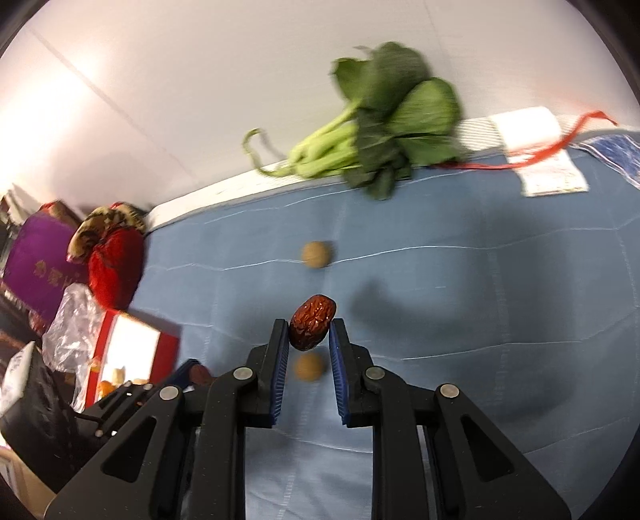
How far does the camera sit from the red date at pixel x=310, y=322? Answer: Around 4.8 in.
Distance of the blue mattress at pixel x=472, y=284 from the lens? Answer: Around 5.3 in.
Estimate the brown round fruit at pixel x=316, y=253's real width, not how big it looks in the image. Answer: Around 1.0 in.
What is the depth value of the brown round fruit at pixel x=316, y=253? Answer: Around 7.6 in.
